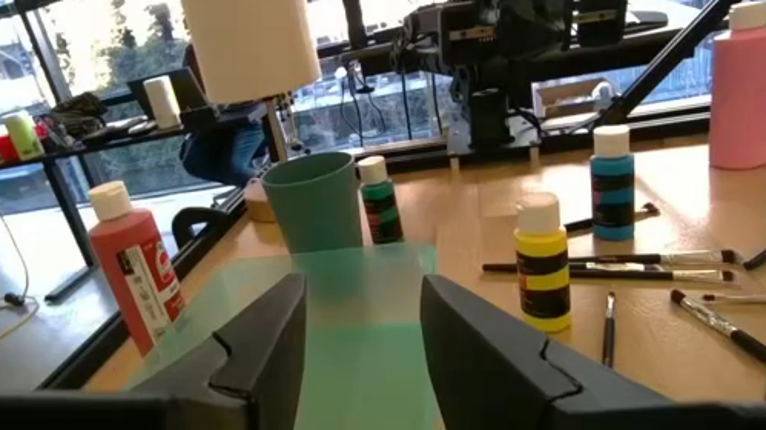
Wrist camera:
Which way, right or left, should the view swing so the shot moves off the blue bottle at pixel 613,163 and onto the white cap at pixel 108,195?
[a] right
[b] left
[b] left
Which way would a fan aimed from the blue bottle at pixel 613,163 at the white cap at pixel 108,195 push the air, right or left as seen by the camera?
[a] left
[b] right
[a] left
